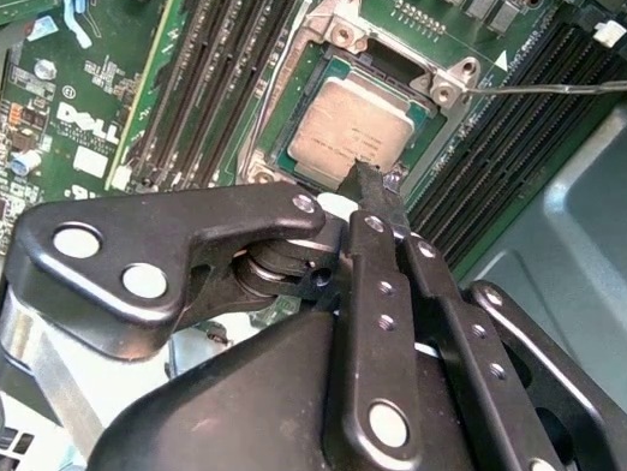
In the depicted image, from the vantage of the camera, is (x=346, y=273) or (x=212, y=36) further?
(x=212, y=36)

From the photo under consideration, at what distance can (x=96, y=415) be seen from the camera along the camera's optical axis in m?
0.063

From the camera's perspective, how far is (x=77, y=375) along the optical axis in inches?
2.59

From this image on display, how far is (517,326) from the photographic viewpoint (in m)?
0.107

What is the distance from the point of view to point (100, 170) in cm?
21.6

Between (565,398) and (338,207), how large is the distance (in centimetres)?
7.2

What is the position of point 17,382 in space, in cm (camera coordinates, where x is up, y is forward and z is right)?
(-2.4, 8.0, -4.8)

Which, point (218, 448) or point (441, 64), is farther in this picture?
point (441, 64)

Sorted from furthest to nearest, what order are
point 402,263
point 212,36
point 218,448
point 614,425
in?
point 212,36 → point 402,263 → point 614,425 → point 218,448

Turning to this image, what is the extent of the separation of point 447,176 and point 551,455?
5.99 inches

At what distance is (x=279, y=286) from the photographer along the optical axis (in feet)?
0.360

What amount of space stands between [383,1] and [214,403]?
160mm

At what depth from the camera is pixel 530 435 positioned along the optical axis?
7.2cm

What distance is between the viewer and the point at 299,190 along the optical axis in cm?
11.6

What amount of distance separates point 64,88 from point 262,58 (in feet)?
0.274

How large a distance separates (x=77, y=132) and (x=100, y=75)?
30mm

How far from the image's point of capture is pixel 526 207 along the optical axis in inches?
8.67

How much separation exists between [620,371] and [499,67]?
11.8 cm

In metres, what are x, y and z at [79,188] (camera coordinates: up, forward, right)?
(0.022, 0.221, -0.108)

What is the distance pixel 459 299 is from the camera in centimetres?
11.1

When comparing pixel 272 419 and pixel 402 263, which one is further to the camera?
pixel 402 263

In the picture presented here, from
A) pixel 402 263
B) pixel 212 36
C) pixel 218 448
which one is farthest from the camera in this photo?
pixel 212 36

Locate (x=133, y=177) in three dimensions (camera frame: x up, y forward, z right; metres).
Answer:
(0.024, 0.200, -0.075)
